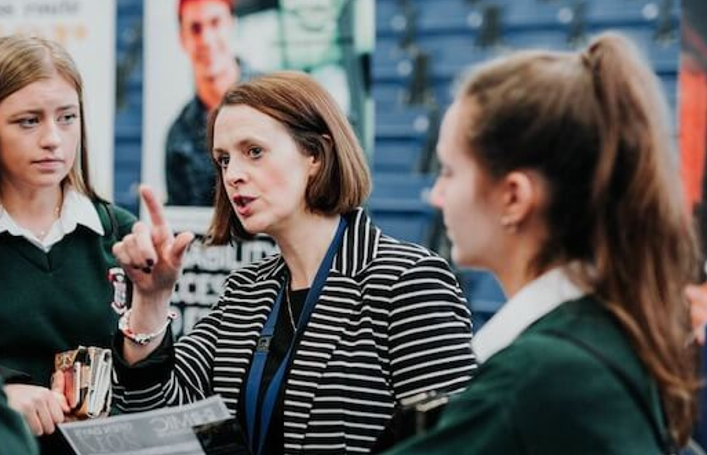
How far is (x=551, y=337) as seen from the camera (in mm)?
1145

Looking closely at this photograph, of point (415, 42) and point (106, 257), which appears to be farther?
point (415, 42)

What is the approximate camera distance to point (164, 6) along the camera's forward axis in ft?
14.5

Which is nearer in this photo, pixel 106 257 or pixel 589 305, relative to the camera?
pixel 589 305

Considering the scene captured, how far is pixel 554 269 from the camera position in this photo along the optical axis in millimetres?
1239

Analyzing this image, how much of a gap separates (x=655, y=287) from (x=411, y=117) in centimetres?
563

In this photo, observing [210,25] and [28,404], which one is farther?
[210,25]

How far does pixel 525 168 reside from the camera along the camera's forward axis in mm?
1220

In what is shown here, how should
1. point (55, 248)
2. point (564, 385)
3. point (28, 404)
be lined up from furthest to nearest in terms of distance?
1. point (55, 248)
2. point (28, 404)
3. point (564, 385)

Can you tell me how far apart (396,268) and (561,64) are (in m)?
0.65

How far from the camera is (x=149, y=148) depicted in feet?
14.8

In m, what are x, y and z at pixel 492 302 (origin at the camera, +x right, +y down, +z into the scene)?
(0.70, 0.38, 5.79)

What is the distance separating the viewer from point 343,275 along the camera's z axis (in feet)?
6.05

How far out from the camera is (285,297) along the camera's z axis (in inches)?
75.7

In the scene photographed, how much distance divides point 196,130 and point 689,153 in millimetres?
1879

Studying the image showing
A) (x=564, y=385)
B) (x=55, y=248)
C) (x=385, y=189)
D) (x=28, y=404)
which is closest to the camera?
(x=564, y=385)

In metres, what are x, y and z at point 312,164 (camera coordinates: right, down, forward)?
(-0.07, -0.11, 1.95)

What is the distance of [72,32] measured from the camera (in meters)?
4.47

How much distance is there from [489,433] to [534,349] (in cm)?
9

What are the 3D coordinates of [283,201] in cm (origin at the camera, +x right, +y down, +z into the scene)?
(-12, -4, 190)

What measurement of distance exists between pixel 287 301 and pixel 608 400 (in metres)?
0.88

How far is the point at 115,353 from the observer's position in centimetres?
184

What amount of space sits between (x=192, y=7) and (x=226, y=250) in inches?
38.2
